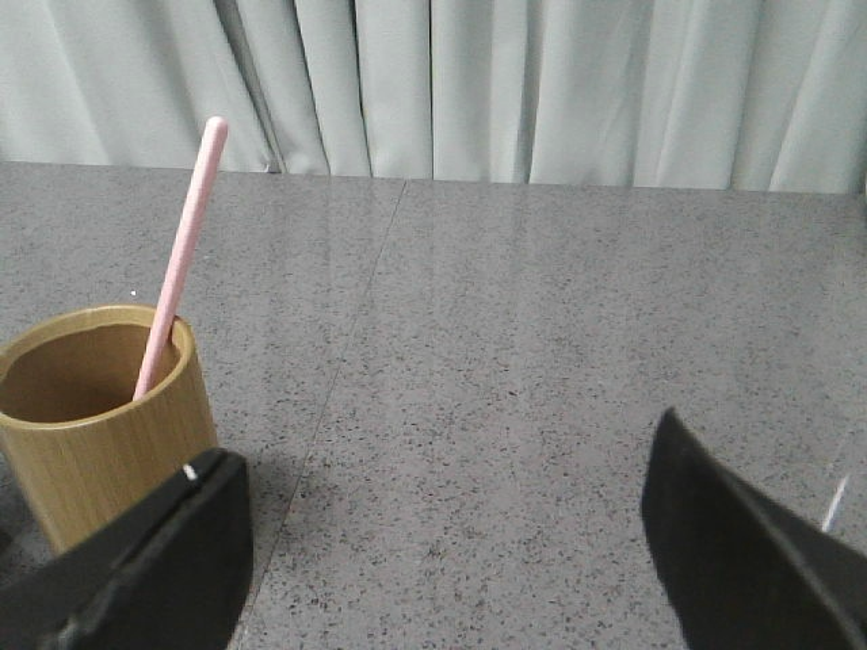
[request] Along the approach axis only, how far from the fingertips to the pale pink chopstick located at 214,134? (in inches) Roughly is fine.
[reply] 7 inches
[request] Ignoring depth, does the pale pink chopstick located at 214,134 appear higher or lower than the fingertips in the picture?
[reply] Higher
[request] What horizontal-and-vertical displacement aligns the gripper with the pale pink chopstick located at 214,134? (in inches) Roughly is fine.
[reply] Left by 4 inches / up by 2 inches
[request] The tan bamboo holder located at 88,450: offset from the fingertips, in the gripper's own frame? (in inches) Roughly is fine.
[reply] Left by 5 inches / down by 3 inches / forward by 5 inches
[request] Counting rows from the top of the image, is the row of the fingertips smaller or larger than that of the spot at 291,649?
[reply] Smaller
